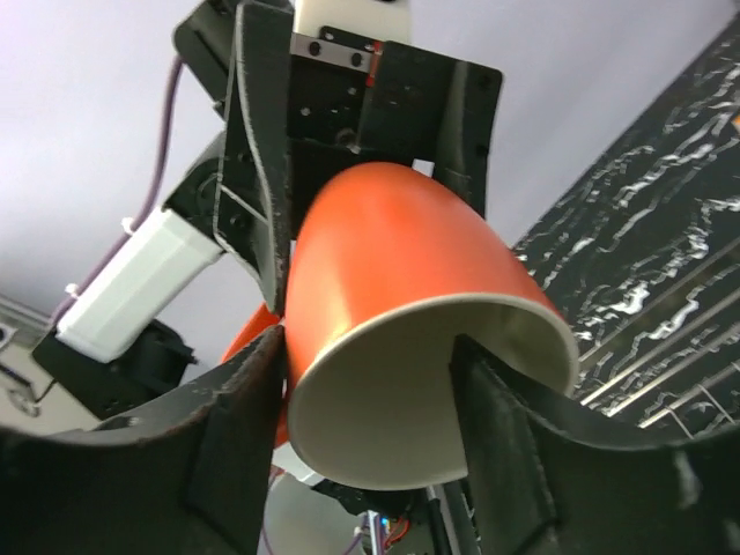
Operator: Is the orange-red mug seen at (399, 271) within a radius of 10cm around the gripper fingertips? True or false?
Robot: True.
